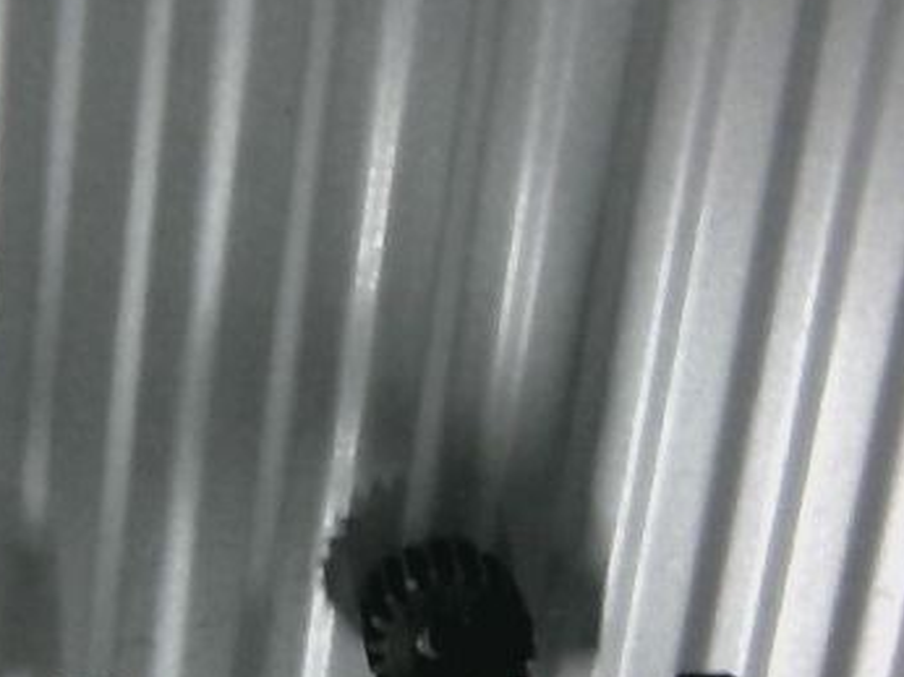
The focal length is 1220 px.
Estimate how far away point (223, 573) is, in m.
0.164
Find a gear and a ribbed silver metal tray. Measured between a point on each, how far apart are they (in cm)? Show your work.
Gear: pixel (445, 620), depth ≈ 15.3 cm
Ribbed silver metal tray: pixel (160, 111), depth ≈ 15.3 cm
Gap across the image ≈ 7.3 cm
Depth gap = 15.3 - 15.3 = 0.0 cm
Straight-line distance = √(gap across the image² + depth gap²) = √(7.3² + 0.0²) = 7.3 cm
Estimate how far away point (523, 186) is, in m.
0.155
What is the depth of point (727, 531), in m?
0.164
